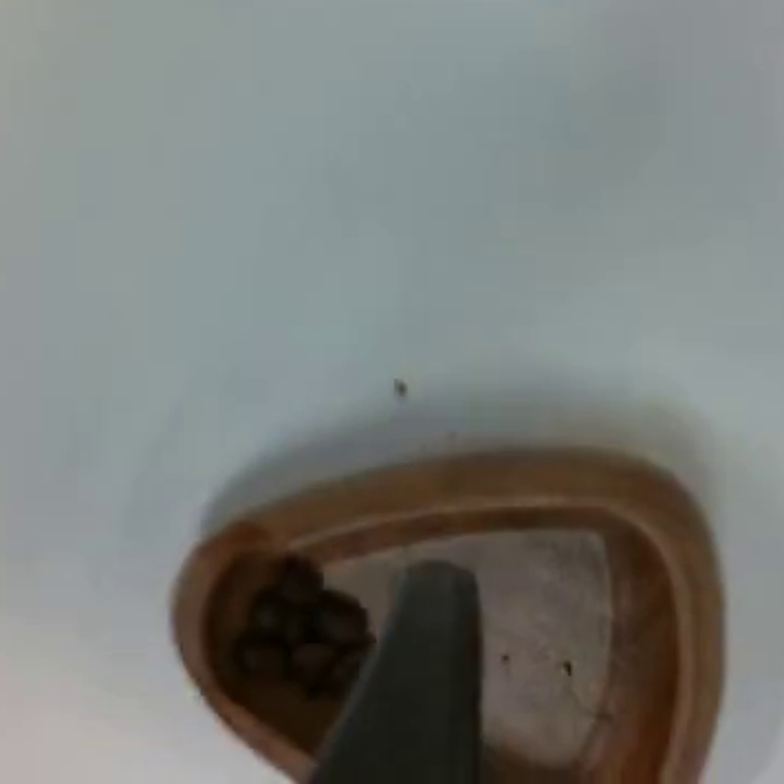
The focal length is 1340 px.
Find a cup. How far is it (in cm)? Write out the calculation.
Position in the image: (659, 564)
Edge pixels: (175, 615), (721, 615)
Span in the image = 721 - 175 = 546 px
Actual span ≈ 9.6 cm
Depth = focal length · actual span / span in the image = 1340 · 9.6 / 546 = 23.6 cm
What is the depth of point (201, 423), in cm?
25.7
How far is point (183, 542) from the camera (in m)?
0.258
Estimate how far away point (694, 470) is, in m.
0.248
